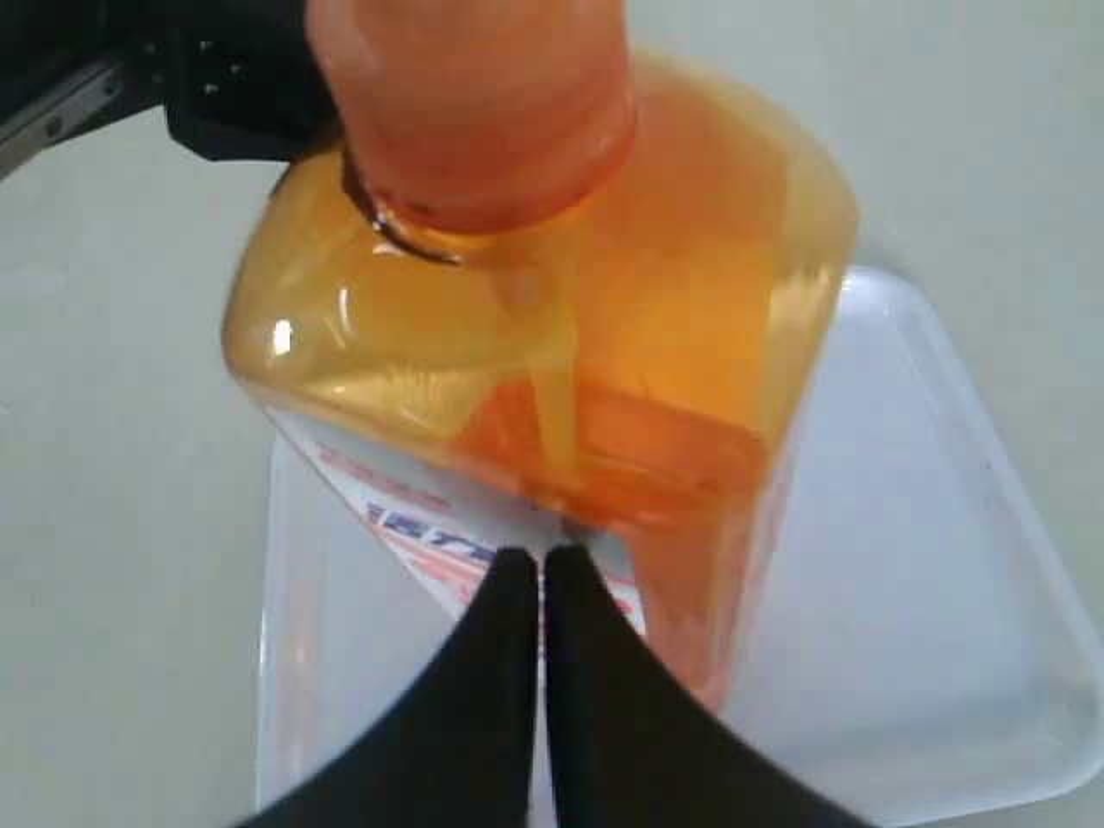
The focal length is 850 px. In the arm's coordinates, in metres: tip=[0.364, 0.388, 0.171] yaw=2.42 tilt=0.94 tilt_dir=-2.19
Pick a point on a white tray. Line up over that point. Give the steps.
White tray: pixel (922, 677)
Going straight down, the gripper lands at: (605, 770)
Gap right in the picture ≈ 0.089 m
Gap up in the picture ≈ 0.023 m
Picture right, in the arm's axes = (cos(yaw), sin(yaw)) = (cos(2.42), sin(2.42)) = (-0.751, 0.661)
Picture up, in the arm's axes = (-sin(yaw), cos(yaw)) = (-0.661, -0.751)
Move = gap right × picture right + gap up × picture up = 0.089 × (-0.751, 0.661) + 0.023 × (-0.661, -0.751) = (-0.082, 0.042) m
Target = tip + move = (0.364, 0.388) + (-0.082, 0.042) = (0.282, 0.430) m
Length of the move = √((-0.082)² + 0.042²) = 0.092 m
Lined up before moving (within 0.02 m)? 0.092 ≥ 0.02, so no
